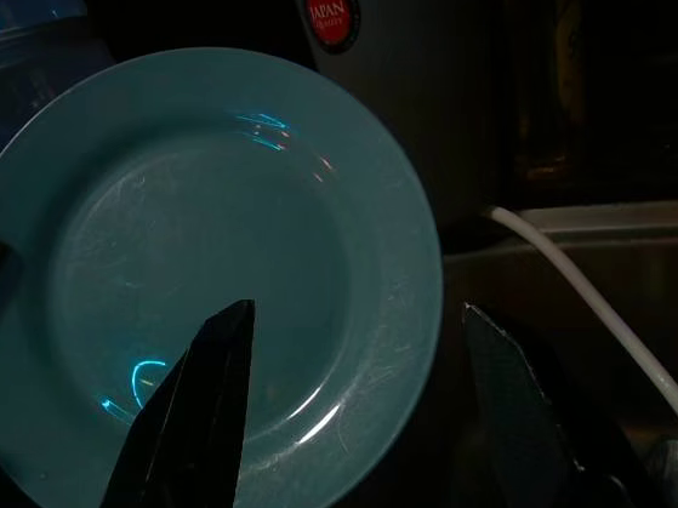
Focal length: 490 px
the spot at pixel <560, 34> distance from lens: 0.341 m.
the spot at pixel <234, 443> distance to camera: 0.081 m.
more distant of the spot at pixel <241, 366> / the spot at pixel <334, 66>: The spot at pixel <334, 66>.
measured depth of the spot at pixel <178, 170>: 0.211 m.
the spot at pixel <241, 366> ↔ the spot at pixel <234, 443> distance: 0.014 m.
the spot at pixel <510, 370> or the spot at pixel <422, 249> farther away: The spot at pixel <422, 249>.
